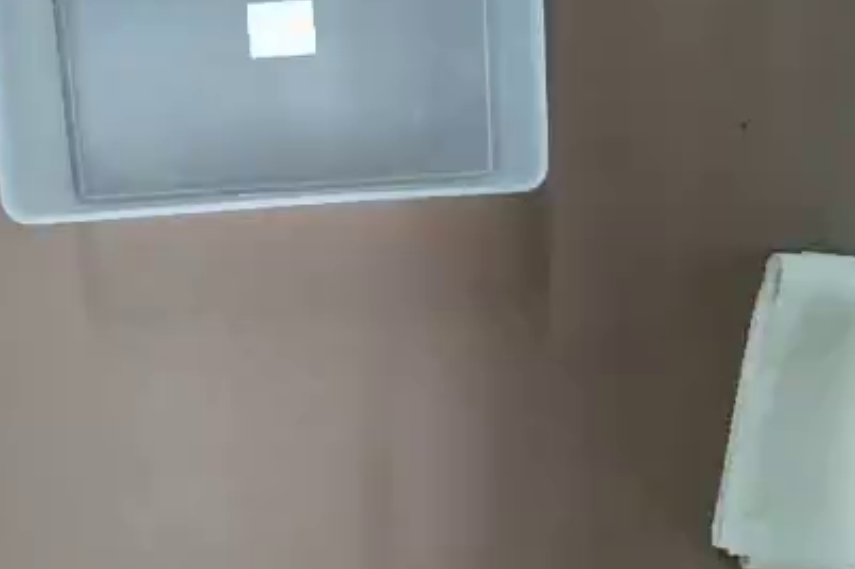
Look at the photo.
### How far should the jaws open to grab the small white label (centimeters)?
4.5 centimeters

